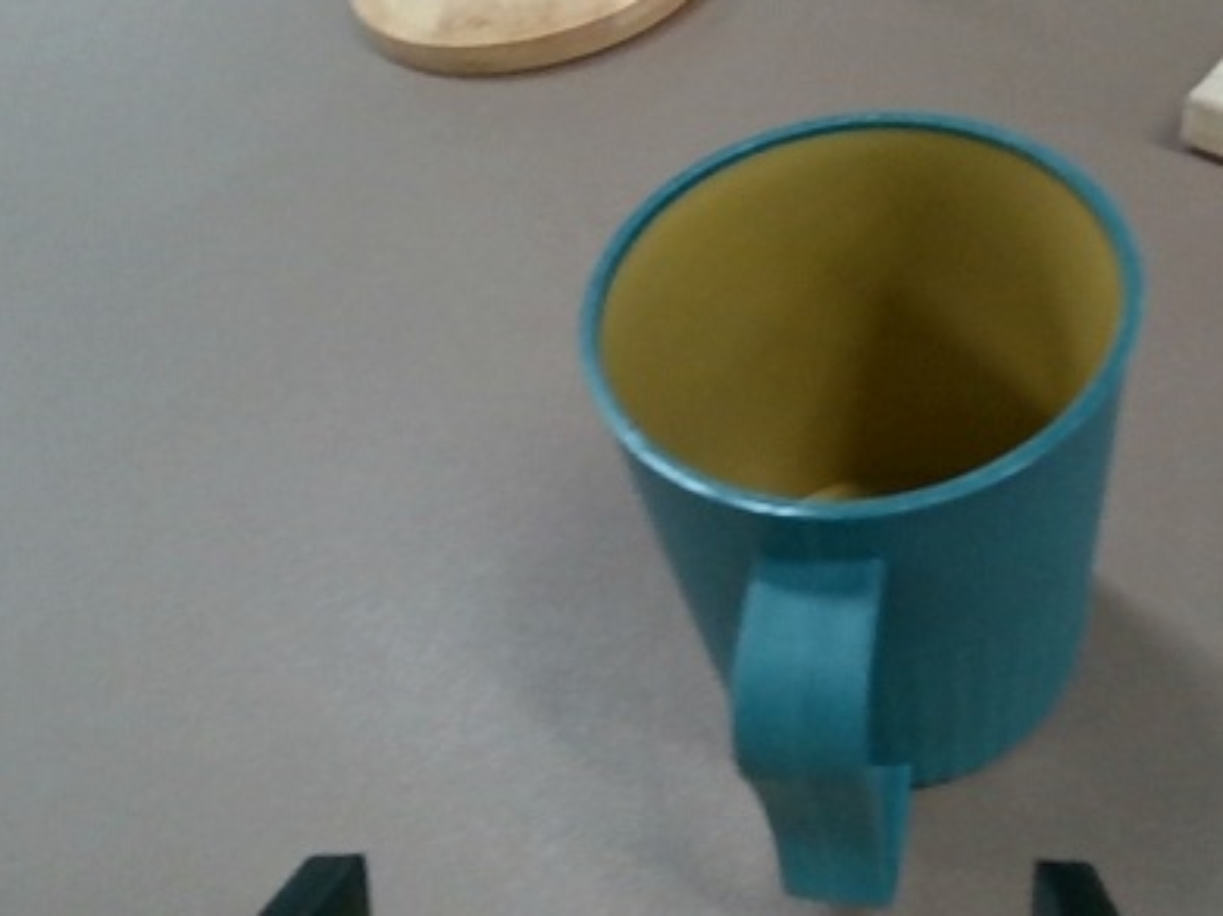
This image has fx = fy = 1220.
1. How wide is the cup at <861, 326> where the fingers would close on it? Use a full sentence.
Measured across, the cup at <861, 326> comes to 6.9 cm.
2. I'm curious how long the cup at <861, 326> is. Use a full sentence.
The maximum extent of the cup at <861, 326> is roughly 11.8 cm.
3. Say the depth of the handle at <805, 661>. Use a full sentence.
The range from the camera to the handle at <805, 661> is 15.7 cm.
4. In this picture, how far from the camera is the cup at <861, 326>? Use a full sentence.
Relative to the camera, the cup at <861, 326> sits at a depth of 23.9 cm.
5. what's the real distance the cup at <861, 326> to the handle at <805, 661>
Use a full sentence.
The 3D distance between the cup at <861, 326> and the handle at <805, 661> comes to 9.8 cm.
